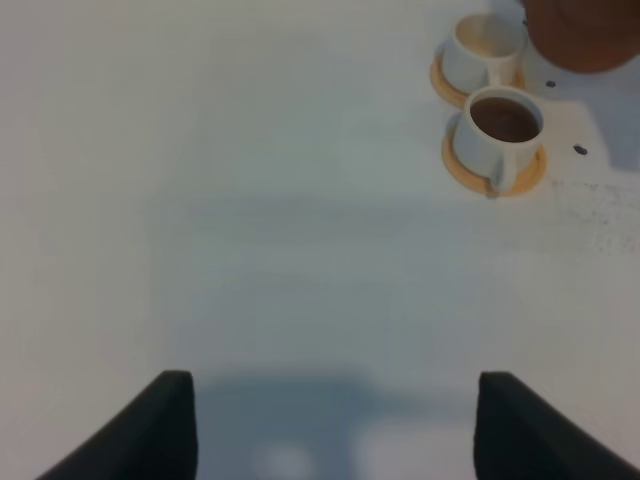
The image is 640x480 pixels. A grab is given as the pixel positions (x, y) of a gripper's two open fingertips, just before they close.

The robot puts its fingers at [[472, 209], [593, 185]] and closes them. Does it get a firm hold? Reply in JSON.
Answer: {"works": false, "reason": "slips"}

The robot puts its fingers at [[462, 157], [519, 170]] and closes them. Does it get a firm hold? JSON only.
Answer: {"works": false, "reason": "too_narrow"}

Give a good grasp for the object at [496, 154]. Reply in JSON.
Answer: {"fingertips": [[440, 125], [547, 164]]}

